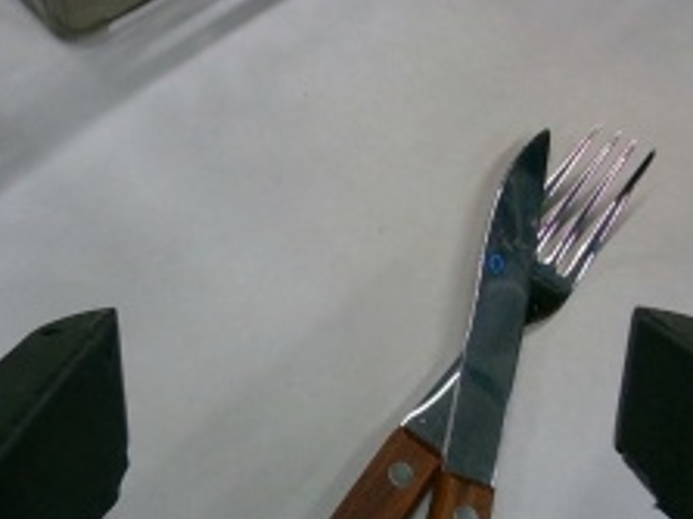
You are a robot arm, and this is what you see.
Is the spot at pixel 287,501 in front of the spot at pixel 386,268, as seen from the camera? Yes
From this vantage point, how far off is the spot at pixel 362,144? 0.205m.
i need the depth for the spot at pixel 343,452 Around 0.163m.
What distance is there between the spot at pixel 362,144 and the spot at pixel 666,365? The distance is about 0.131m.
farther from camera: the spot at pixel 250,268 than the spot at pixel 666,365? Yes
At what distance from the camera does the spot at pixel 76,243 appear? Estimated at 0.177m.
